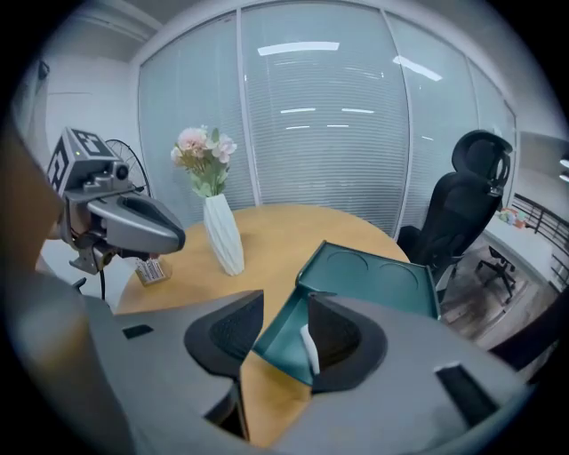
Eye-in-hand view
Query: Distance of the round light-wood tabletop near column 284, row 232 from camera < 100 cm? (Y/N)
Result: Y
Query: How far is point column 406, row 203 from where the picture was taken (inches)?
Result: 33.3 in
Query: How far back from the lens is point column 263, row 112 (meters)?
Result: 0.690 m
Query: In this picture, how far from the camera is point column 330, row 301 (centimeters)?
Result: 8.1 cm
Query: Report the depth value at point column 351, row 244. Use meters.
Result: 0.429 m
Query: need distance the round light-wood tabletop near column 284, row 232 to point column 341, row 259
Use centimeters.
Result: 31.1 cm
